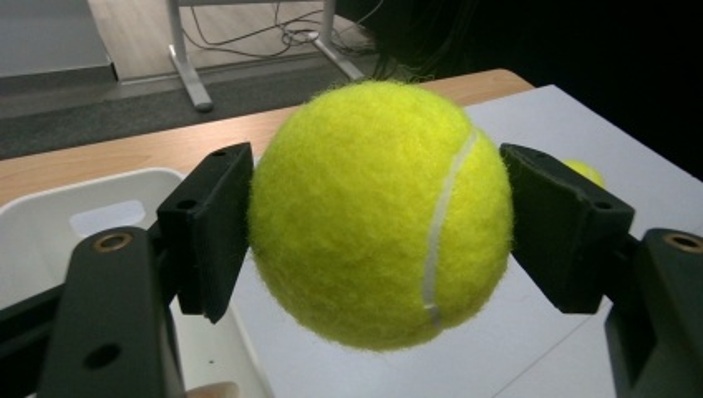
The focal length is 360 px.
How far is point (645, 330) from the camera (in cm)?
6.9
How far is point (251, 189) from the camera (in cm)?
10.1
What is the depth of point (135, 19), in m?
1.970
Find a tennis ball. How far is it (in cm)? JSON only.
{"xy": [382, 203], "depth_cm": 7.5}
